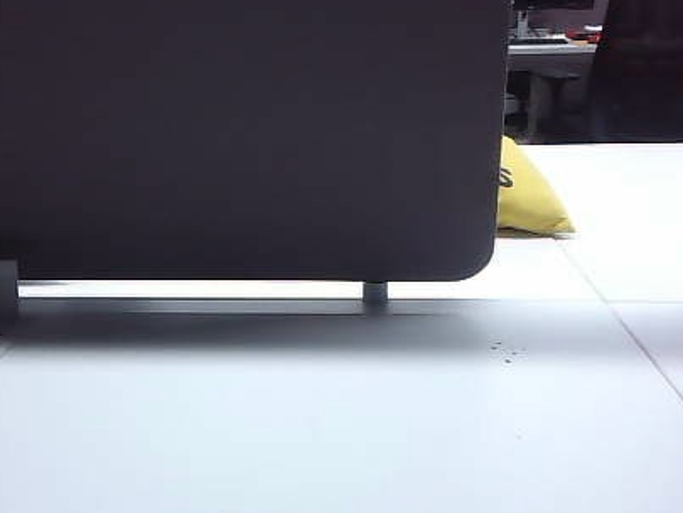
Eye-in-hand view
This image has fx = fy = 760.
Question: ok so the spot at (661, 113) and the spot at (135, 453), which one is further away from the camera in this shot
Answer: spot at (661, 113)

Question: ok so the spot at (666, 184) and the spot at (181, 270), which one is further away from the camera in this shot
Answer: spot at (666, 184)

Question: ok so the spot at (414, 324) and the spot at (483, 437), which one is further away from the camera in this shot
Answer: spot at (414, 324)

